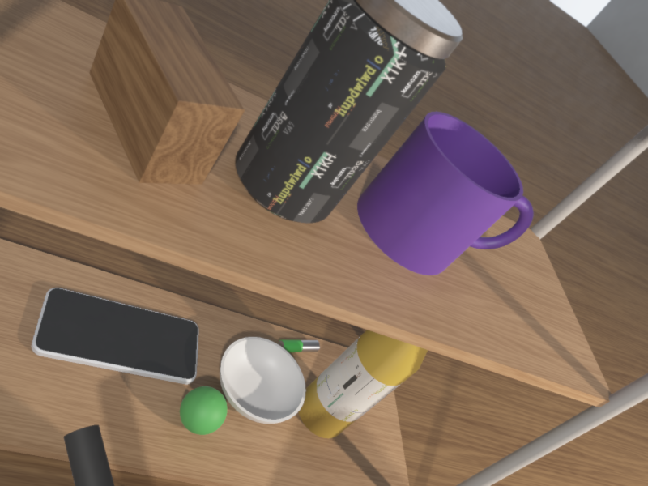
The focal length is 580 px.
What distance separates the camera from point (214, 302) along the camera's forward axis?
26.00 inches

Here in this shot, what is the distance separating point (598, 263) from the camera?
138.4 centimetres

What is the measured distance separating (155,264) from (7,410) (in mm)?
229

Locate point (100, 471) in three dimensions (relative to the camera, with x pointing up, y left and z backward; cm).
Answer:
(-14.3, 14.0, -36.0)

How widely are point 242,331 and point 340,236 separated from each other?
0.283 m

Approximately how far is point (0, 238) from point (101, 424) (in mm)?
218

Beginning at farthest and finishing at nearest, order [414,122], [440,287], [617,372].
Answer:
1. [414,122]
2. [617,372]
3. [440,287]

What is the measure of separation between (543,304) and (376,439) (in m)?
0.259

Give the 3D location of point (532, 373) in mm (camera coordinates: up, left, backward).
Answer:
(-94, -151, -417)

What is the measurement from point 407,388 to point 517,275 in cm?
29.2

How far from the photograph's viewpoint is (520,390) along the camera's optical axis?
34.31 inches

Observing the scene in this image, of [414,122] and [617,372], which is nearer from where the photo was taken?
[617,372]

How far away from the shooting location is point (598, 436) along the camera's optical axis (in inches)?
35.56

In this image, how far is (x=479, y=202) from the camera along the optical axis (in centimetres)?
37.5

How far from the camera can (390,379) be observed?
534mm

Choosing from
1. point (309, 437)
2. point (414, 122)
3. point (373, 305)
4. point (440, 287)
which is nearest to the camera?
point (373, 305)

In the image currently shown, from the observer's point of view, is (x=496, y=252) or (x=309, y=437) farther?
(x=309, y=437)

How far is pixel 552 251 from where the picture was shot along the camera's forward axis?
1.281 m

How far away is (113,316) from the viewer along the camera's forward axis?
21.92 inches

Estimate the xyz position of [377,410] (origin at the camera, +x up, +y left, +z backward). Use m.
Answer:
(-0.196, -0.062, -0.674)

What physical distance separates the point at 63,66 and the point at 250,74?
2.411ft

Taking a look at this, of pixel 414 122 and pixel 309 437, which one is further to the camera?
pixel 414 122

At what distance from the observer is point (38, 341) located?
501 millimetres
